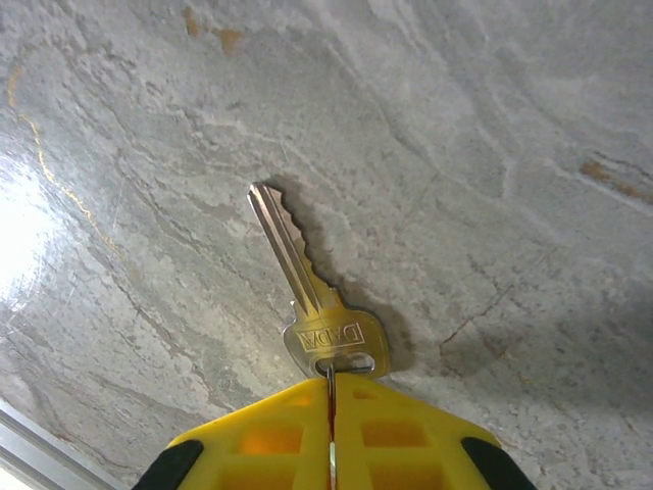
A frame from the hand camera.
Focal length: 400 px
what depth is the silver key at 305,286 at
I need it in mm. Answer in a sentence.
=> The silver key at 305,286 appears at a camera distance of 90 mm.
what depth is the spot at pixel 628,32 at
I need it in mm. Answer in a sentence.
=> The spot at pixel 628,32 appears at a camera distance of 57 mm.
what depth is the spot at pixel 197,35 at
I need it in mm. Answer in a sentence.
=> The spot at pixel 197,35 appears at a camera distance of 73 mm.
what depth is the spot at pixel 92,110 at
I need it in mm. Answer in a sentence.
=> The spot at pixel 92,110 appears at a camera distance of 86 mm.
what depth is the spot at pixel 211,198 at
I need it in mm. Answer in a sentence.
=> The spot at pixel 211,198 appears at a camera distance of 88 mm.
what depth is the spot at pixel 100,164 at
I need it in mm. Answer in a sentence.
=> The spot at pixel 100,164 appears at a camera distance of 92 mm.
